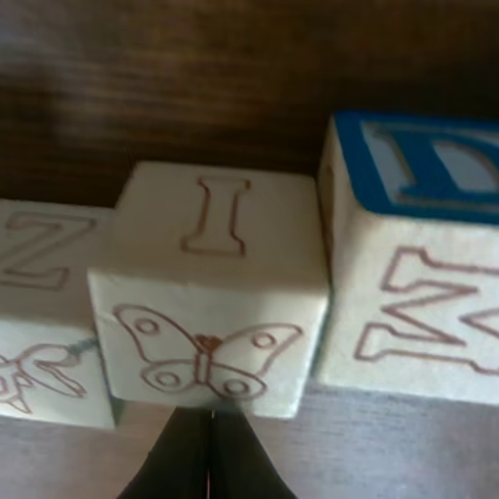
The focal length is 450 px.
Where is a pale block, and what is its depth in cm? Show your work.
Location: (208, 279)
Endpoints: (90, 272), (326, 301)
Apparent span = sqrt((326 - 90)**2 + (301 - 272)**2) = 238 px
Real span ~ 3.0 cm
Depth = focal length * real span / apparent span = 450 * 3.0 / 238 = 5.7 cm
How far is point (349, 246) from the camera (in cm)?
5.1
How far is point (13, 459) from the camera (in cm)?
16.0
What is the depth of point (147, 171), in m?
0.075
